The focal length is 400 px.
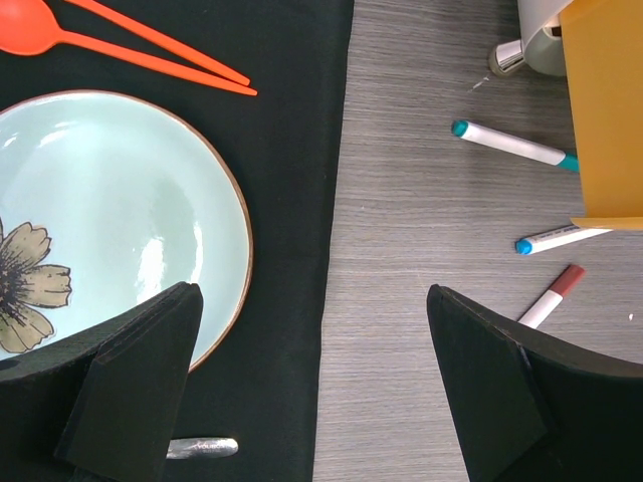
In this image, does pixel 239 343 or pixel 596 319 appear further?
pixel 596 319

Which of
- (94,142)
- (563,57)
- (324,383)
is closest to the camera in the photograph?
(563,57)

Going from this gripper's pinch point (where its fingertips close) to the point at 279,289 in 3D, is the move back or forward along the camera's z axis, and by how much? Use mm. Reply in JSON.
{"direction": "forward", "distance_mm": 134}

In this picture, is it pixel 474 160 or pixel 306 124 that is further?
pixel 474 160

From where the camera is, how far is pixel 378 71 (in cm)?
29.6

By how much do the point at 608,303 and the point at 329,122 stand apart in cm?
28.3

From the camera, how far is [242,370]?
28.4cm

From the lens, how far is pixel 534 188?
12.58 inches

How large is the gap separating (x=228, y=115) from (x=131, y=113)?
0.204 feet

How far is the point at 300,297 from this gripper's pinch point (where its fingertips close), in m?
0.14

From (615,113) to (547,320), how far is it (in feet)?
0.64

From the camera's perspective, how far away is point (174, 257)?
0.27 m

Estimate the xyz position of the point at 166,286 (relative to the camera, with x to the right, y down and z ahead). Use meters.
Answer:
(-0.107, 0.030, 0.269)

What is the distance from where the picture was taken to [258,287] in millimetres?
282

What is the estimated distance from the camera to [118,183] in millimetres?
263

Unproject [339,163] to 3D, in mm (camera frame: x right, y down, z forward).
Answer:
(12, -60, 296)

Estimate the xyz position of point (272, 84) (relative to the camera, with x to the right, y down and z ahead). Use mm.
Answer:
(-35, -112, 278)

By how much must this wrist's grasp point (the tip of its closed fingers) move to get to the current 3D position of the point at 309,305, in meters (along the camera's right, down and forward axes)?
(-0.006, 0.027, 0.139)

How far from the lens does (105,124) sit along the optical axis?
0.829 ft

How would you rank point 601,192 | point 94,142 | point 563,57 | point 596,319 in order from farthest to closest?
point 596,319 → point 94,142 → point 563,57 → point 601,192

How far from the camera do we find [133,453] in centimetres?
9.5

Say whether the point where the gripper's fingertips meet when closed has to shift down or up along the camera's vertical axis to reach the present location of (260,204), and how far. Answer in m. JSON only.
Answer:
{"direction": "up", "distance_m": 0.046}

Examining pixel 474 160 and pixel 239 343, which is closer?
pixel 239 343

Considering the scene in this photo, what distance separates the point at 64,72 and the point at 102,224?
0.339ft

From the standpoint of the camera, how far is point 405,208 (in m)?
0.30

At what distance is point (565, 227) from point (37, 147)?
15.49 inches

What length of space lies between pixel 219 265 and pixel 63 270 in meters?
0.10
